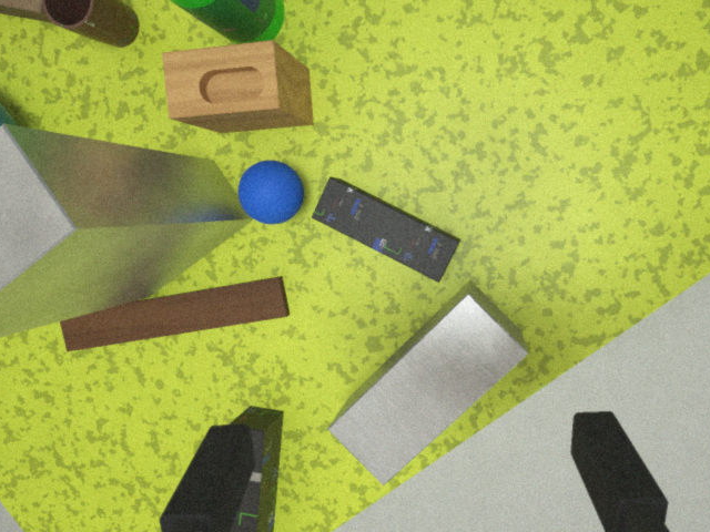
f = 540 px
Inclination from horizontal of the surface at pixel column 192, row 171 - 90°
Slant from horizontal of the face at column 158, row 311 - 0°
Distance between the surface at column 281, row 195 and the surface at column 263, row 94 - 6 centimetres
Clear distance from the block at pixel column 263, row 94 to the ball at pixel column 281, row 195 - 2 centimetres
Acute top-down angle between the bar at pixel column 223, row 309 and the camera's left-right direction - 11°
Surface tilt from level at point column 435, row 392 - 0°
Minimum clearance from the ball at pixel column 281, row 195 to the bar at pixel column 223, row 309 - 4 centimetres
